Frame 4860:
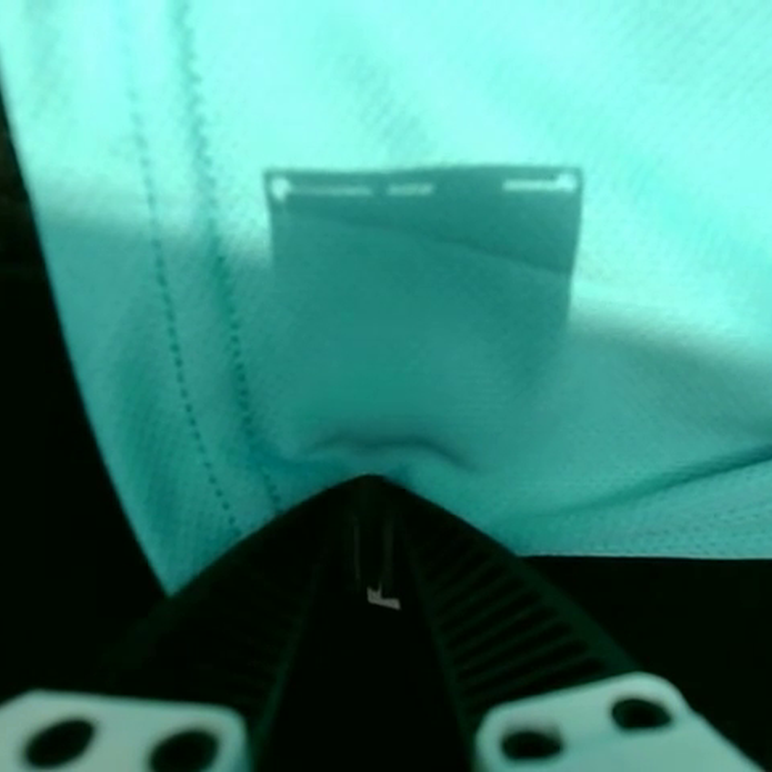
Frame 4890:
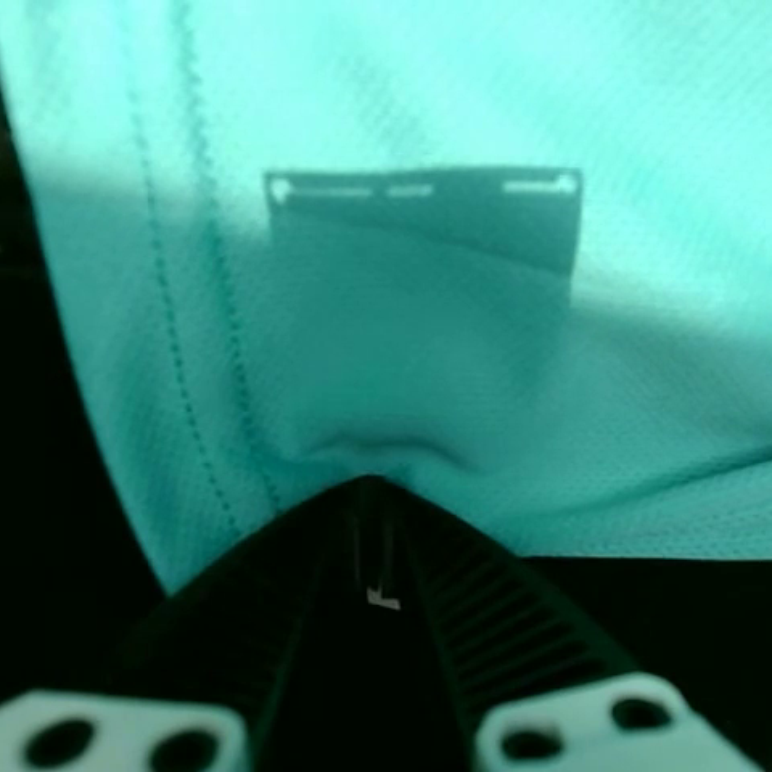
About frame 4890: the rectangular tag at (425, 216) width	4.7 centimetres
